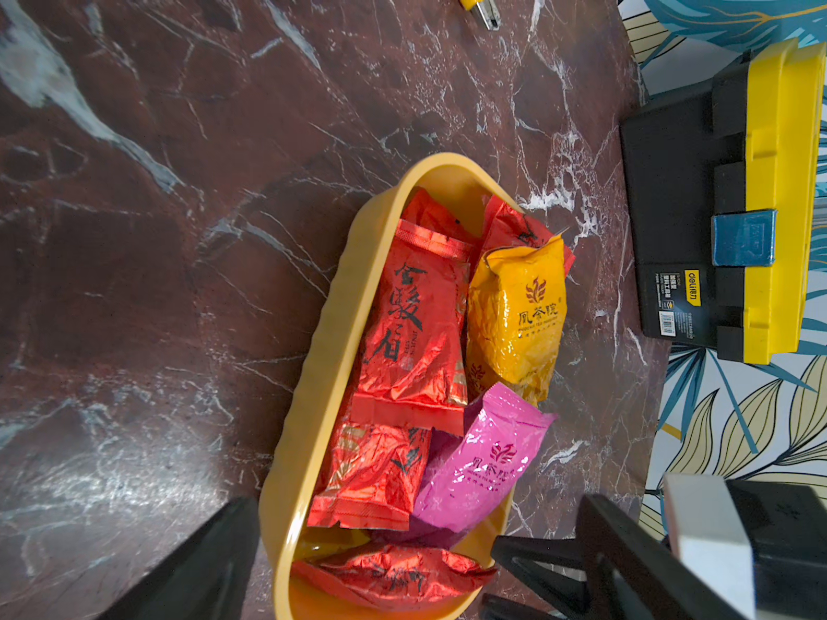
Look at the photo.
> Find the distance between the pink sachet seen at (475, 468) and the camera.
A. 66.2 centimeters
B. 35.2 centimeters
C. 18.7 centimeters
C
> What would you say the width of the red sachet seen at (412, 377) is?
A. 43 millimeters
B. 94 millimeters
A
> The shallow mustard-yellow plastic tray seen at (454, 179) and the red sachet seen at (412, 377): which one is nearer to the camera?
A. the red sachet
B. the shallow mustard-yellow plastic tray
A
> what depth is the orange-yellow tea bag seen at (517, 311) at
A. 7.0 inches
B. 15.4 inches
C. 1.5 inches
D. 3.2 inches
A
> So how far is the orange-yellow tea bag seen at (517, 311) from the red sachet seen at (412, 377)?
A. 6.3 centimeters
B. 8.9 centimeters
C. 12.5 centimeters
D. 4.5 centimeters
A
